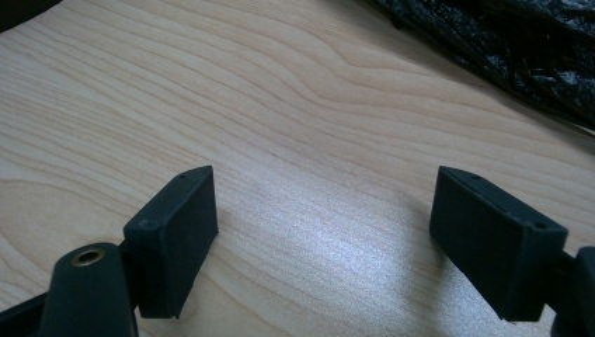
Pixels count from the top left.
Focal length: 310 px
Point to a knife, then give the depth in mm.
not in view
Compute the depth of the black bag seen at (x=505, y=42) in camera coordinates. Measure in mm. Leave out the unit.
130
